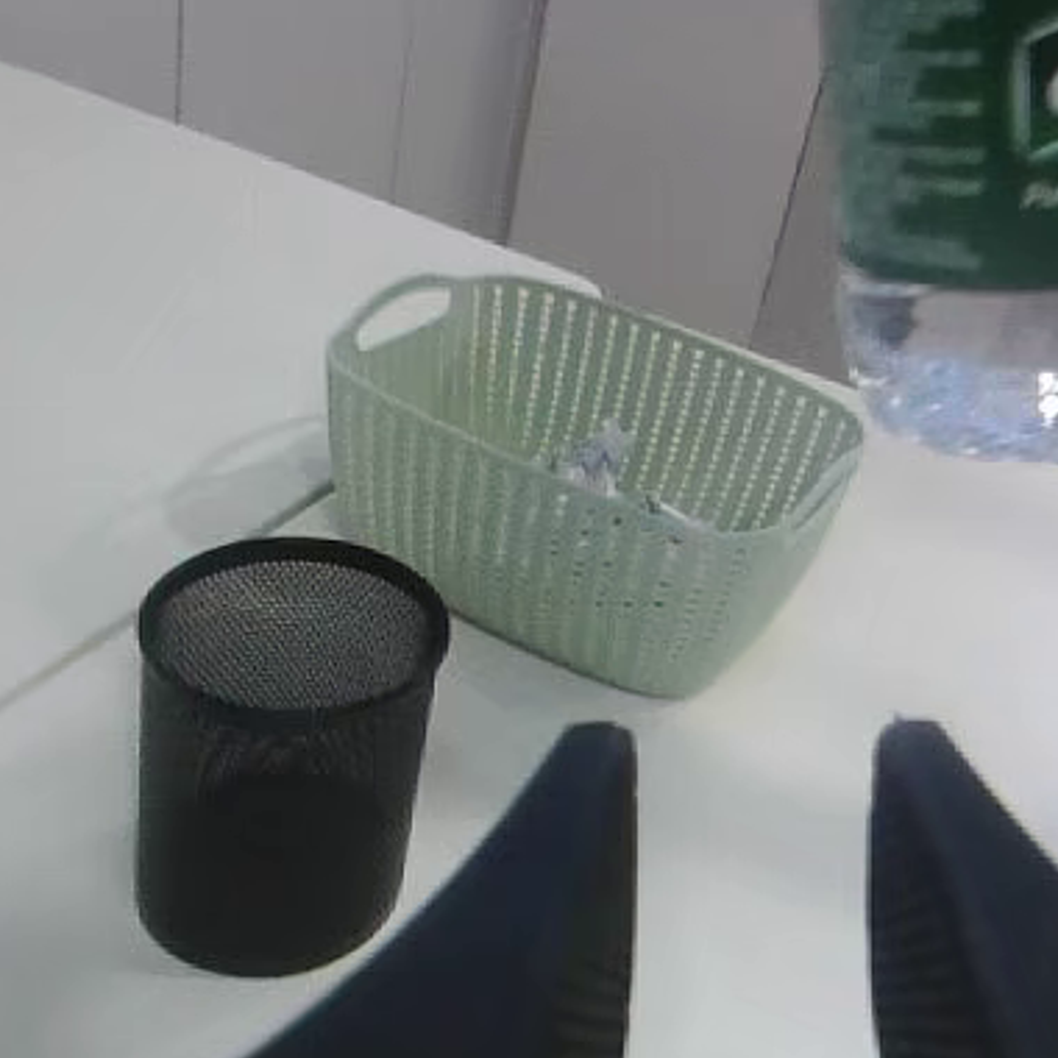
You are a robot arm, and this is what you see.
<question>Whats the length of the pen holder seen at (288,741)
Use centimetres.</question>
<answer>13.1 centimeters.</answer>
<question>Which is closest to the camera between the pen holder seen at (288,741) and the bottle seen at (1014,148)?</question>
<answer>The bottle.</answer>
